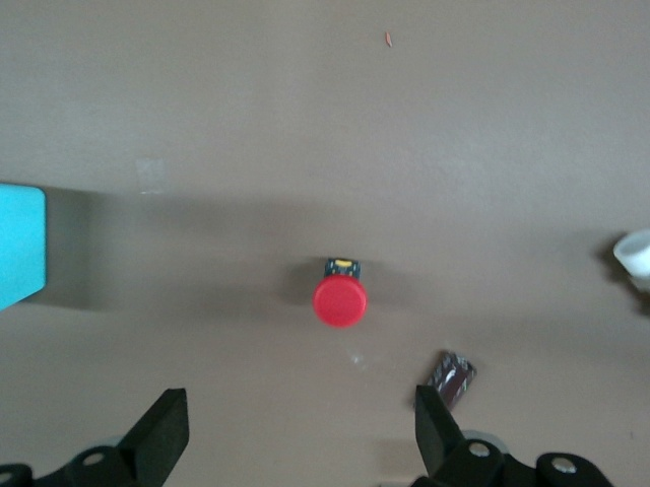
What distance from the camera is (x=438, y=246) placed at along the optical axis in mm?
345

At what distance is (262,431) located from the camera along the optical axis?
380 mm

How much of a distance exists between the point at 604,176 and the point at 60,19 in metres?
0.472

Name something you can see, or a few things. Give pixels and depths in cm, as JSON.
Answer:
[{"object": "cyan box", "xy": [20, 244], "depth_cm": 32.1}, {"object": "red button", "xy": [338, 300], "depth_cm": 27.5}]

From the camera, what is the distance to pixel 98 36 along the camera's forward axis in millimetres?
323

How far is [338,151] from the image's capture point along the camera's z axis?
1.093 ft

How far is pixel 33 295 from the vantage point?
364 millimetres

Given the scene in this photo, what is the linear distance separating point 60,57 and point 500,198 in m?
0.390

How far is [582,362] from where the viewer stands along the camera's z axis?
0.359m

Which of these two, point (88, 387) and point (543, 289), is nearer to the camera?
point (543, 289)

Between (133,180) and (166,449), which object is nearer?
(166,449)

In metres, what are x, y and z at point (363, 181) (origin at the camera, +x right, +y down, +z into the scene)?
(0.030, -0.057, 0.337)

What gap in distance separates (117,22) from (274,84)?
0.455ft

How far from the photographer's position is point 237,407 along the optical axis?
0.377m

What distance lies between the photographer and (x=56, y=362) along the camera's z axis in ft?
1.229

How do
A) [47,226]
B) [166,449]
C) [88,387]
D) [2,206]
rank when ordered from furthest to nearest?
[88,387] → [47,226] → [2,206] → [166,449]

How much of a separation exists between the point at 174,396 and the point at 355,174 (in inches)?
9.48

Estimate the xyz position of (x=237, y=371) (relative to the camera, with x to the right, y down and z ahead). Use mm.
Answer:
(-86, 117, 371)
